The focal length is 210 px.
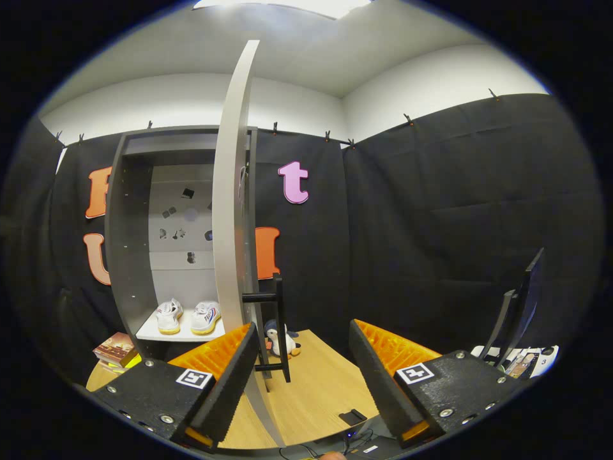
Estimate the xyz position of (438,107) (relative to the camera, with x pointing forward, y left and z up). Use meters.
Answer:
(0.928, -0.868, 0.932)

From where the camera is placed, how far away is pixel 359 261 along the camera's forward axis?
1167mm

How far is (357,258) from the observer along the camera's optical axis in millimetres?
1181

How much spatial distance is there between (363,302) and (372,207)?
24.74 inches

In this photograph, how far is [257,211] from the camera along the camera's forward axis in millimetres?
1007

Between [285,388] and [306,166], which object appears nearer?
[285,388]

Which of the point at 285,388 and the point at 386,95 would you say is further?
the point at 386,95

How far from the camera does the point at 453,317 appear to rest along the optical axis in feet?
2.223

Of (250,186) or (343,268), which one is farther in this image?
(343,268)

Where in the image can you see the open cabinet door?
[235, 191]

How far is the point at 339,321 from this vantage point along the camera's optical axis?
1160 mm

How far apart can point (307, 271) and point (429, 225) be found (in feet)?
2.216

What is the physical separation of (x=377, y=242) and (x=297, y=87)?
70.42 inches

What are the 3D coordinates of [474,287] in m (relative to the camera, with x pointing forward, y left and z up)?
(0.621, -0.694, -0.261)

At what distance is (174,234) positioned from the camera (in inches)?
25.44

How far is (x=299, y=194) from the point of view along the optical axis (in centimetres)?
110.2

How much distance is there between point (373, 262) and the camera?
1.093 meters

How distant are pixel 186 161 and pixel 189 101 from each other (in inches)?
42.89
